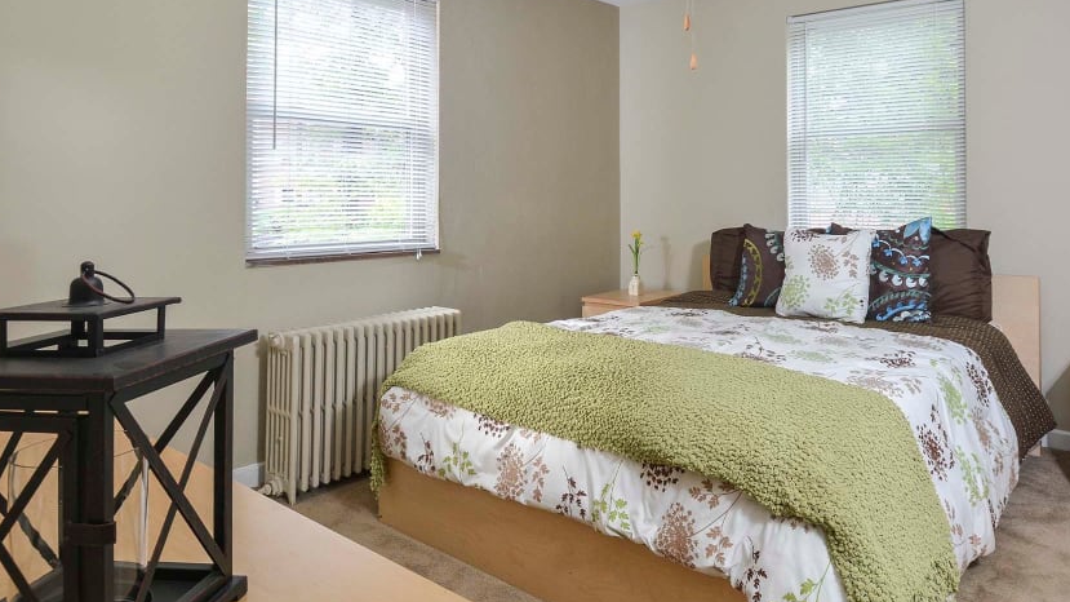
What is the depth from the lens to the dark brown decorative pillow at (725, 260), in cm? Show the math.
Opposite edges: (729, 227), (720, 292)
Actual size across the line of sight ~ 37.1 cm
Size in pixels = sqrt((729 - 720)**2 + (292 - 227)**2) = 66 px
Focal length ~ 740 px
Depth = focal length * actual size / size in pixels = 740 * 37.1 / 66 = 416.0 cm
